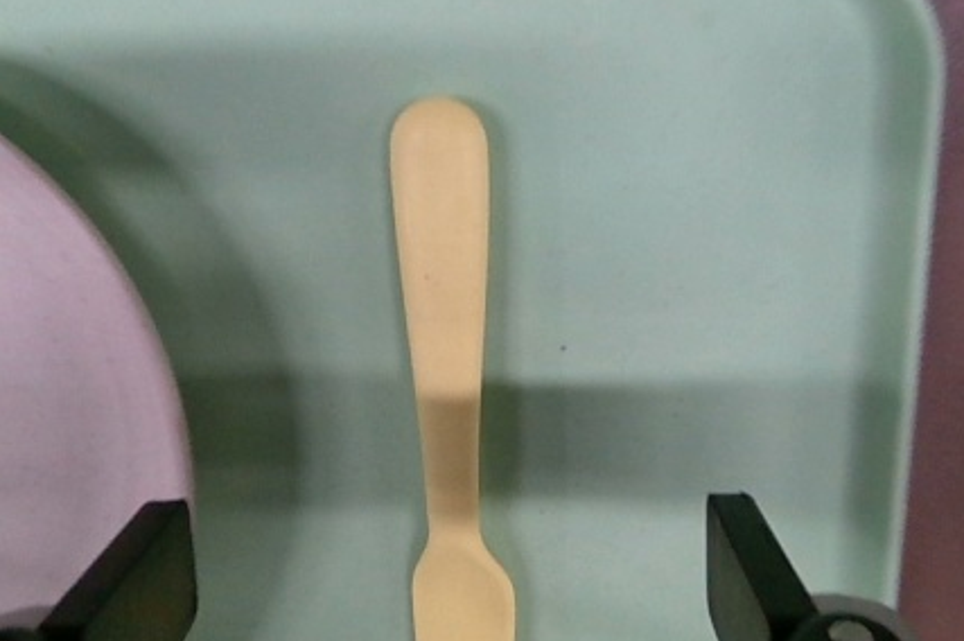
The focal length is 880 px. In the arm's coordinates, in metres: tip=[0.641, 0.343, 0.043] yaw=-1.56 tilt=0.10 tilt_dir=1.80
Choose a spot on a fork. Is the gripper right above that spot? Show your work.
Fork: at (450, 393)
Spot straight below the gripper: (476, 429)
Error right in the image: about -0.006 m
Error up in the image: about 0.009 m
Image right, in the arm's axes = (cos(yaw), sin(yaw)) = (cos(-1.56), sin(-1.56)) = (0.011, -1.000)
Image up, in the arm's axes = (-sin(yaw), cos(yaw)) = (1.000, 0.011)
Move = error right * image right + error up * image up = -0.006 * (0.011, -1.000) + 0.009 * (1.000, 0.011) = (0.009, 0.006) m
New position = tip + move = (0.641, 0.343) + (0.009, 0.006) = (0.650, 0.349) m
Distance to move = sqrt(0.009^2 + 0.006^2) = 0.011 m
Lined up (within 0.02 m)? 0.011 < 0.02, so yes
